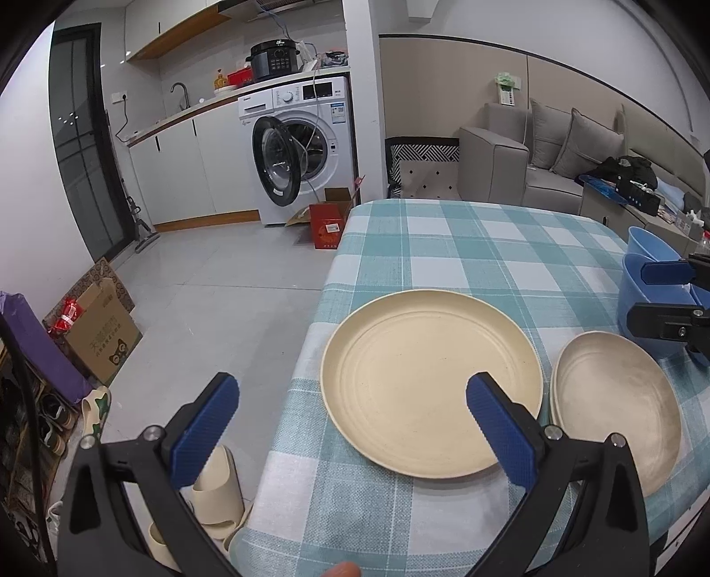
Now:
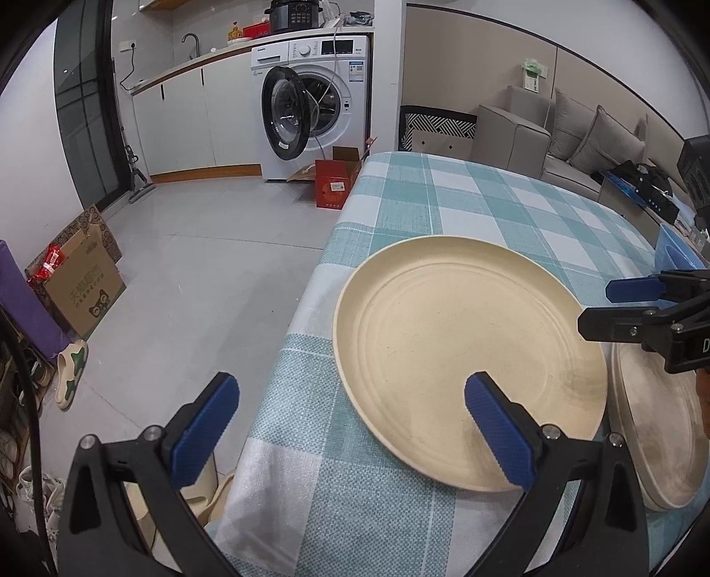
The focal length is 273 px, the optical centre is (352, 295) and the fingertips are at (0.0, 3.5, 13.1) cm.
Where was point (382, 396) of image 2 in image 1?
[358, 417]
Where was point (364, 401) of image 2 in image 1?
[345, 422]
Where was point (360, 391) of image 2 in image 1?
[341, 415]
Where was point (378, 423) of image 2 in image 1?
[355, 437]
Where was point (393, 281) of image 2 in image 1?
[366, 333]
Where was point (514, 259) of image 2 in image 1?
[466, 302]
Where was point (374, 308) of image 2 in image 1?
[353, 354]
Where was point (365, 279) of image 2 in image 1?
[344, 335]
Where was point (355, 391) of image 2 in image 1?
[338, 416]
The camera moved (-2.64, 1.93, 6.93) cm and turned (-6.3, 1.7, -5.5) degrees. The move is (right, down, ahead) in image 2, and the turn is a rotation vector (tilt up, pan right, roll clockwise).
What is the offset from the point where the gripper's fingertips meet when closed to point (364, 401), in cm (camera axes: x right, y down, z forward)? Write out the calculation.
In image 1: (345, 422)
Lens distortion: too large to triangulate
Estimated depth ≈ 13.1 cm
Right of the camera ≈ 0.6 cm
Down from the camera ≈ 5.4 cm
Offset = (right, down, depth) - fingertips = (0.6, 5.4, 13.1) - (0.0, 3.5, 13.1) = (0.6, 1.9, 0.0) cm
Between the fingers? no
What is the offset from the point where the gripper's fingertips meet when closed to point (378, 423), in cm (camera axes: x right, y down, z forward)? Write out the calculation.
In image 1: (355, 437)
Lens distortion: too large to triangulate
Estimated depth ≈ 12.2 cm
Right of the camera ≈ 1.3 cm
Down from the camera ≈ 6.2 cm
Offset = (right, down, depth) - fingertips = (1.3, 6.2, 12.2) - (0.0, 3.5, 13.1) = (1.3, 2.7, -0.9) cm
Between the fingers? no
